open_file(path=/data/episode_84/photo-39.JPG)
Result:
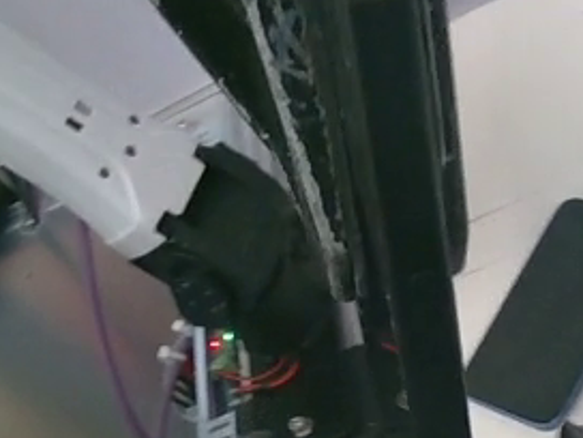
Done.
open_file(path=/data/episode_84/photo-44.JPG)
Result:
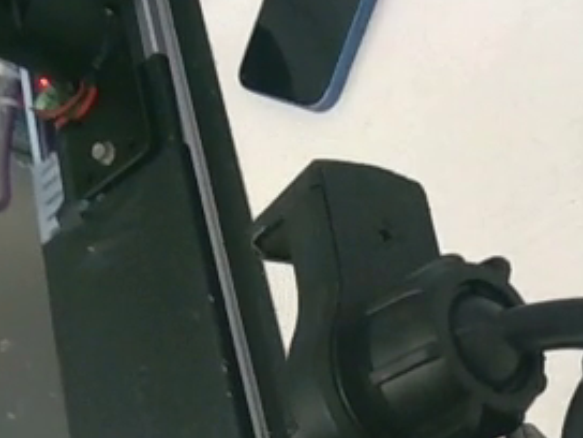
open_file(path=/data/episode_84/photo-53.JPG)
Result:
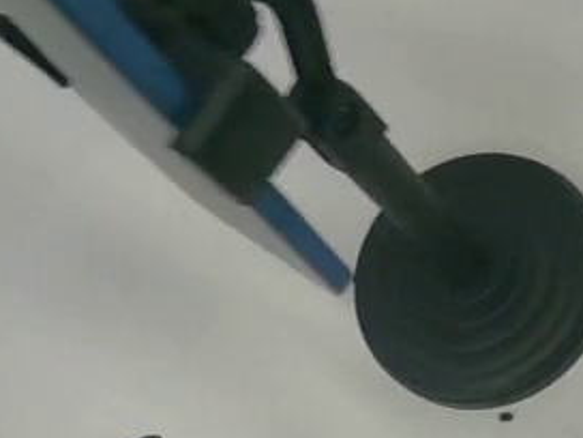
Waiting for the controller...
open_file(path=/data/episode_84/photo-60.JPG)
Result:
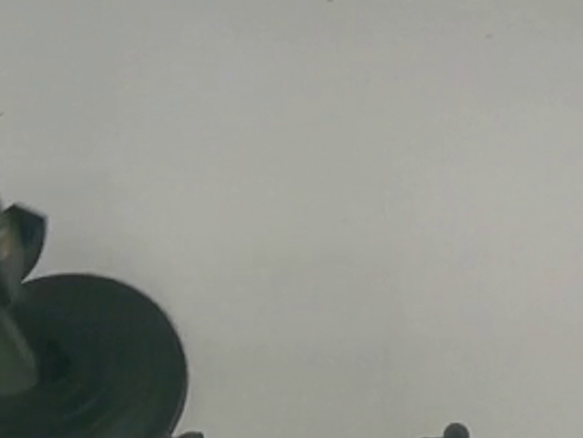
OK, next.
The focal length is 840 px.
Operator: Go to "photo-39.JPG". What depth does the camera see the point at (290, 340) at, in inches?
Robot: About 21.6 inches
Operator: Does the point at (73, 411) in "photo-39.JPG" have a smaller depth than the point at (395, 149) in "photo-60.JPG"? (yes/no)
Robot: No
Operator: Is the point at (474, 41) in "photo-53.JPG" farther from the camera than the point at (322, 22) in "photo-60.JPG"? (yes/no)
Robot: No
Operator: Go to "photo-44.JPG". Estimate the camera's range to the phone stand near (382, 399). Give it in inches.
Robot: About 4.6 inches
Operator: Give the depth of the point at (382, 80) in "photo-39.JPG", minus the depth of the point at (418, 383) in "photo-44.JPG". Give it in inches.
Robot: -0.9 inches
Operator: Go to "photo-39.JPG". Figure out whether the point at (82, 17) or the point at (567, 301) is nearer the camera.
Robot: The point at (567, 301)
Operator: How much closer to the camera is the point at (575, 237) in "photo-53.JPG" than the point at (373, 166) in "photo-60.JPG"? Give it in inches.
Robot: 6.1 inches
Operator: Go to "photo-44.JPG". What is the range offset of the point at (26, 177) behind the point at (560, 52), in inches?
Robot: About 9.7 inches
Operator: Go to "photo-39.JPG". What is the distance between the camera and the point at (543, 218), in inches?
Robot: About 20.9 inches
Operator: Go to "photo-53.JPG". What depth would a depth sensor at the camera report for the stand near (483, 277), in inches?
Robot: About 13.4 inches
